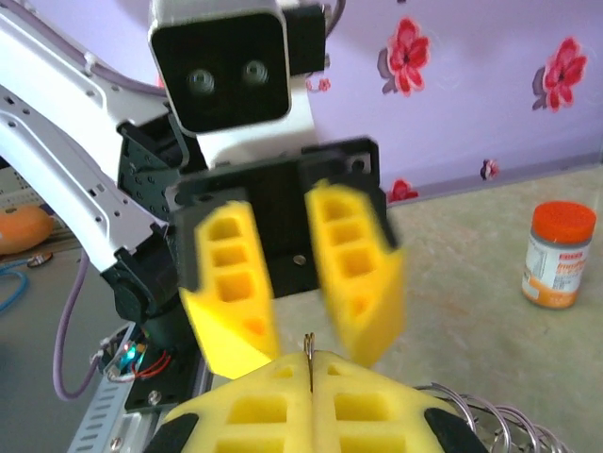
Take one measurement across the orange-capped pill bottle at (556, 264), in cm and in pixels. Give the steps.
Physical size ≈ 11.5 cm
Opposite edges: (550, 308), (567, 201)
Size in pixels = √((567 - 550)² + (308 - 201)²) = 108 px
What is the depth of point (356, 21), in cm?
57.4
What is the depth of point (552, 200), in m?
0.567
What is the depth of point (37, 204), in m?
0.742
